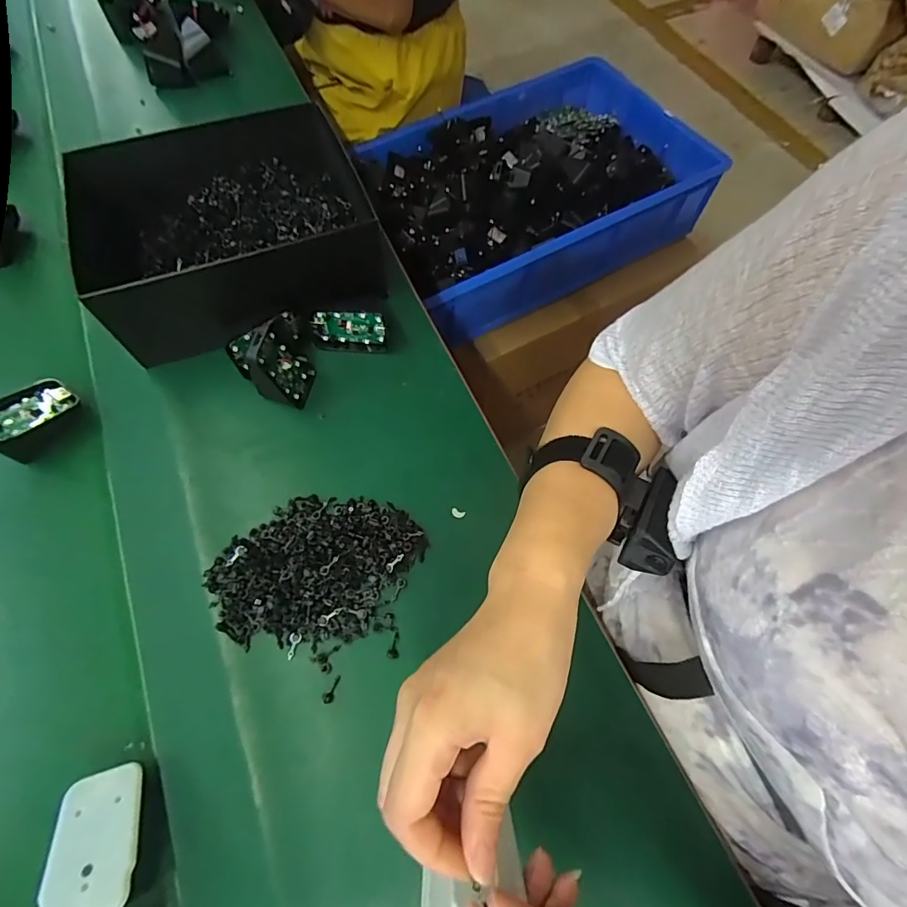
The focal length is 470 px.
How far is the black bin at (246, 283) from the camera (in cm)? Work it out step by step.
Edge pixels: (71, 269), (370, 204)
Real span ~ 28.0 cm
Apparent span = sqrt((370 - 71)**2 + (269 - 204)**2) = 306 px
Depth = focal length * real span / apparent span = 470 * 28.0 / 306 = 43.0 cm
